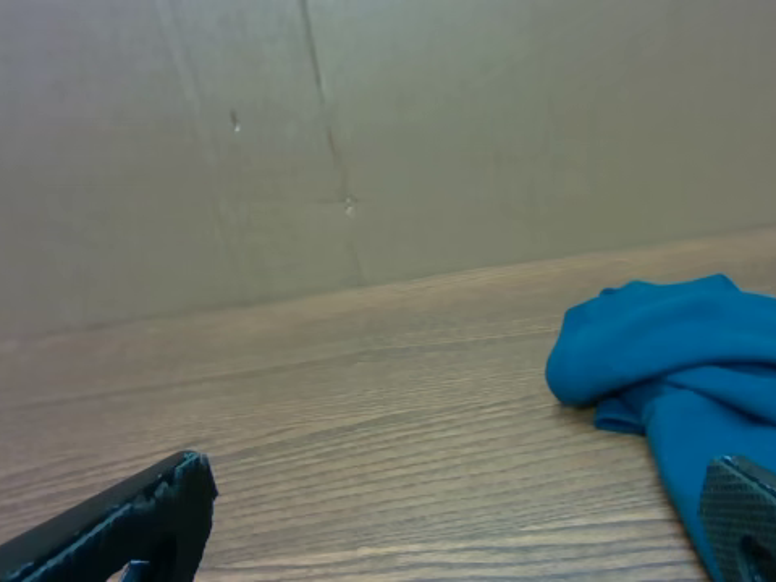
Which way should I jog the tool to line it up with the teal-blue garment near (767,388), left or right? Answer in a sentence.
Answer: To line up with the teal-blue garment near (767,388), the gripper must shift right.
How far is it, along the gripper's heading, from the fingertips to the teal-blue garment near (767,388)? In meters, please. Answer in a sentence.
Answer: The remaining forward travel before the fingers are even with the teal-blue garment near (767,388) is 0.159 m.
